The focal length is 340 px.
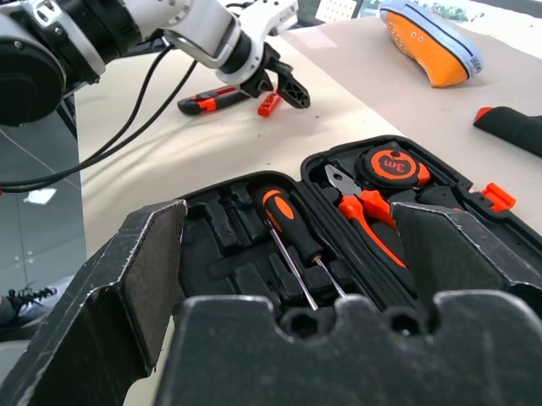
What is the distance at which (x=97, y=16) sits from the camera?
0.26m

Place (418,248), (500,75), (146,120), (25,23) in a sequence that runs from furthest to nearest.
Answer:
(500,75) > (146,120) > (25,23) > (418,248)

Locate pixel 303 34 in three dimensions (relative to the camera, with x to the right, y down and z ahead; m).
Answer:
(0.075, -0.344, 0.684)

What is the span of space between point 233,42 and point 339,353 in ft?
1.16

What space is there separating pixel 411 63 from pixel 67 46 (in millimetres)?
526

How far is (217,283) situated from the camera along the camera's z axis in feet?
0.88

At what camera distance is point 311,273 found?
0.25 metres

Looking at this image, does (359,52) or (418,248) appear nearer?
(418,248)

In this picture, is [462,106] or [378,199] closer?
[378,199]

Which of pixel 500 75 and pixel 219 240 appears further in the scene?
pixel 500 75

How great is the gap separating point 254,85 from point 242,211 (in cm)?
17.3

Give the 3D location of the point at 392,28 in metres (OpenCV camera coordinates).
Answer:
(0.231, -0.320, 0.613)

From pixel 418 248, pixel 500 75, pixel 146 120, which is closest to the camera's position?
pixel 418 248

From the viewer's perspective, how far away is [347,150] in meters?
0.36

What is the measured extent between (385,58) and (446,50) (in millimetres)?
109

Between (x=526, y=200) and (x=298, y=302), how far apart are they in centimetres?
26.5

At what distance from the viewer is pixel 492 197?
30.5 centimetres

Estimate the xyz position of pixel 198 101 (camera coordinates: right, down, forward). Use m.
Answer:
(-0.094, -0.137, 0.460)

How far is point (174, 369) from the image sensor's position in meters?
0.04

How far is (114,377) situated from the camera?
0.06m

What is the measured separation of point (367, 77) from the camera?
54.1 cm

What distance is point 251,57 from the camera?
36.6 cm

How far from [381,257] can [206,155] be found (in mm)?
235
